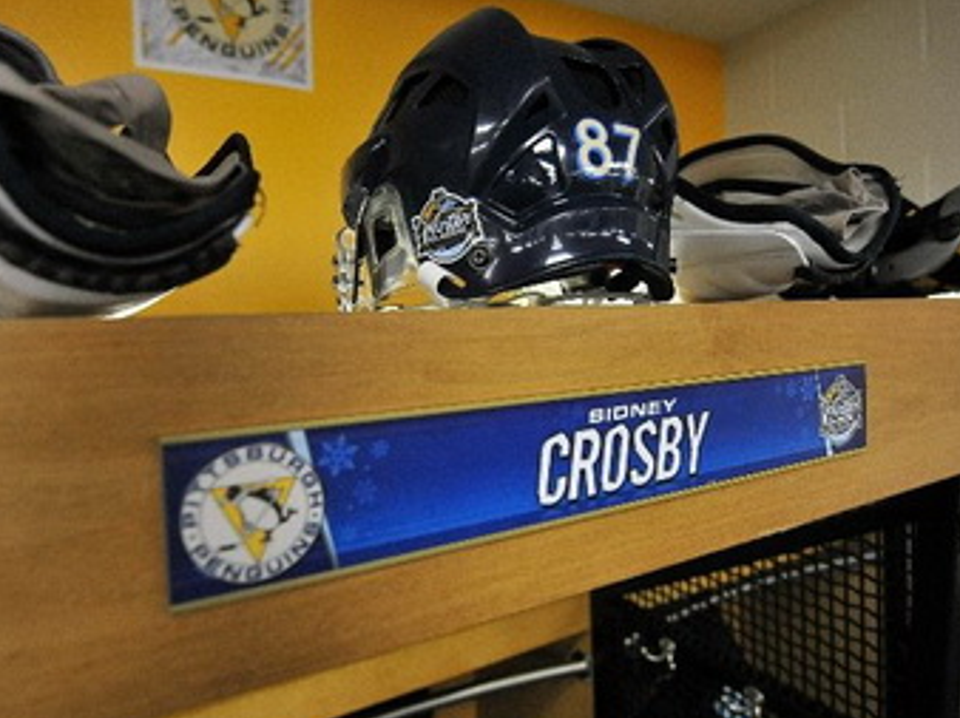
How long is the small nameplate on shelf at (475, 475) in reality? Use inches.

13.5 inches

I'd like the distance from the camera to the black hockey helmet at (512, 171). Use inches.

22.6 inches

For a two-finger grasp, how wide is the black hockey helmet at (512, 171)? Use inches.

8.2 inches

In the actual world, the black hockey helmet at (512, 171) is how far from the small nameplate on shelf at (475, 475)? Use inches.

10.1 inches

